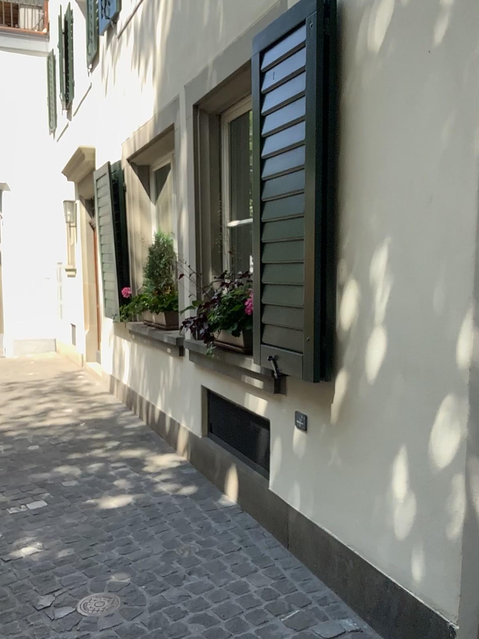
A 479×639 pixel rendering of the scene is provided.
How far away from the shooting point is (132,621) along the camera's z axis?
254 centimetres

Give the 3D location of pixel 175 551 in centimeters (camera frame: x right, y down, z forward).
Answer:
(-31, 114, 315)

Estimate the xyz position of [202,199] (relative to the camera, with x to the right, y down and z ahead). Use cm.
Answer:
(-25, -80, 436)

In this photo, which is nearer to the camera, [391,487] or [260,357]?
[391,487]

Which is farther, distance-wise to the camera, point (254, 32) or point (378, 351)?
point (254, 32)

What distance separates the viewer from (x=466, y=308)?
1961 mm

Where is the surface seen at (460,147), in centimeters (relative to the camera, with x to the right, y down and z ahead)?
(66, -51, 196)

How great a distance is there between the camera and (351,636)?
93.5 inches

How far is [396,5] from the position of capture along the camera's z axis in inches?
87.8

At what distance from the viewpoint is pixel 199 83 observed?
13.4 ft

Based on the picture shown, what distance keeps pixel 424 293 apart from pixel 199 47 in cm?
263

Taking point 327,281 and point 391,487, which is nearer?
point 391,487

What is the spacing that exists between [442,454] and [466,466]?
0.09 metres

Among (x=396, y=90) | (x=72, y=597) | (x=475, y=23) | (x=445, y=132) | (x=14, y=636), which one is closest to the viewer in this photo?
(x=475, y=23)

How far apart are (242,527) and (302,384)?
1.01 meters

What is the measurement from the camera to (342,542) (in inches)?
105

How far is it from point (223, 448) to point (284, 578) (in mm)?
1342

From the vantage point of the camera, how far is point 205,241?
4.40 meters

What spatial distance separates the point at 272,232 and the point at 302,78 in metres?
0.65

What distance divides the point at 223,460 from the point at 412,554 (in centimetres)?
199

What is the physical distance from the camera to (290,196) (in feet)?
9.25

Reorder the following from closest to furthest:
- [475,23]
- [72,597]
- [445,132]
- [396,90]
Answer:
[475,23], [445,132], [396,90], [72,597]

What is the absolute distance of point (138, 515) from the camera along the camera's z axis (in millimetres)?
3626
